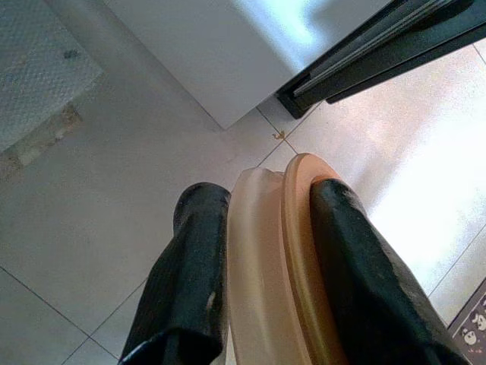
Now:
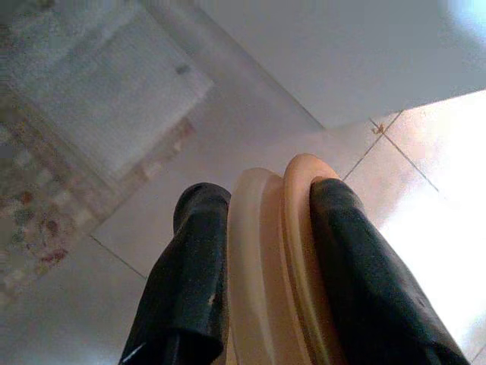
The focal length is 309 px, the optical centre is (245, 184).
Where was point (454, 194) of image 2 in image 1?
hidden
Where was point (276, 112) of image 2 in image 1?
[172, 107]
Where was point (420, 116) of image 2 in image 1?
[321, 127]
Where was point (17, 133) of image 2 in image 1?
out of view
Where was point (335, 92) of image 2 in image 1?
[212, 86]
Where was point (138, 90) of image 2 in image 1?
[16, 70]
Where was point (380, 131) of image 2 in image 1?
[281, 137]
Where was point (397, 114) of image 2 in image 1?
[299, 122]
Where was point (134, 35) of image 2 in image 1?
[14, 11]
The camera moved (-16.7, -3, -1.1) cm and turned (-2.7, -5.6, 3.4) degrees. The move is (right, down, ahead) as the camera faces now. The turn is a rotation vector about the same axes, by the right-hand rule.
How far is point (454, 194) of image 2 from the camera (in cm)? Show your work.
Same point in image 1: hidden, so can't triangulate
Depth by eye ≈ 74.8 cm
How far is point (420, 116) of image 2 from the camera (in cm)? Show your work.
Same point in image 1: (321, 127)
Lens distortion: small
With the camera's turn undone = (321, 127) rotated by (2.7, 5.6, -3.4) degrees = (351, 104)
Shift in x = 351 − 420 = -69 px
Pixels from centre = 351 − 245 = 106 px
Depth = (focal length × move right − pixels from centre × move ahead) ÷ shift = (309 × (-16.7) − 106 × (-1.1)) ÷ (-69) = (-5160.3 − (-116.6)) ÷ (-69) = -5043.7 ÷ (-69) = 73.1 cm
